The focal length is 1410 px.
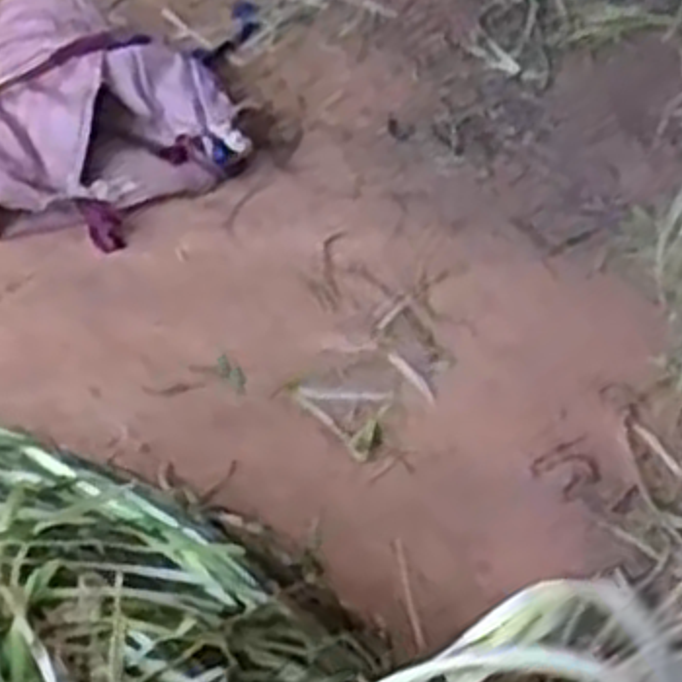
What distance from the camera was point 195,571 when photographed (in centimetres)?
82.6

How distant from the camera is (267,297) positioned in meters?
1.360

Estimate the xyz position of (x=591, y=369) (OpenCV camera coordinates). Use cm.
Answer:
(21.8, 2.7, 126.7)

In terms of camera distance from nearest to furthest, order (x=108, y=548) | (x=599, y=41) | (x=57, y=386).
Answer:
(x=108, y=548), (x=57, y=386), (x=599, y=41)

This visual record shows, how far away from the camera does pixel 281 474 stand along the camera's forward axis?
3.760 feet

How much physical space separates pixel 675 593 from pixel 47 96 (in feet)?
2.910

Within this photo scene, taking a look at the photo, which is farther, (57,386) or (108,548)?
(57,386)

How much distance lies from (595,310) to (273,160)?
16.79 inches

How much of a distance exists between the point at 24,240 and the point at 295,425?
388mm

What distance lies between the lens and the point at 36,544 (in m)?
0.802

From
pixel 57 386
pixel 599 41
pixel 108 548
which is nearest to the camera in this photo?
pixel 108 548

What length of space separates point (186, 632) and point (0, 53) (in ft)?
3.445

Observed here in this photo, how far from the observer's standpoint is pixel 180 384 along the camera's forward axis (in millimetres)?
1241

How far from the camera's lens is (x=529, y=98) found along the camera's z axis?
1674 millimetres

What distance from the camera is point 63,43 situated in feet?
5.236

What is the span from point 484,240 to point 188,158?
1.082ft

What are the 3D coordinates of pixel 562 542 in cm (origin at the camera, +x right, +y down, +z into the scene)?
(17.0, 15.7, 110.1)

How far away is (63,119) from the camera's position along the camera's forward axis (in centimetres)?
150.8

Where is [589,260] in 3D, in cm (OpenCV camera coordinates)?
(23.5, -7.4, 139.1)

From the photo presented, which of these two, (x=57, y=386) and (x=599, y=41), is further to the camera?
(x=599, y=41)

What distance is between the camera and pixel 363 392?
123.7 cm

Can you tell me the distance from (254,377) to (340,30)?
2.267ft
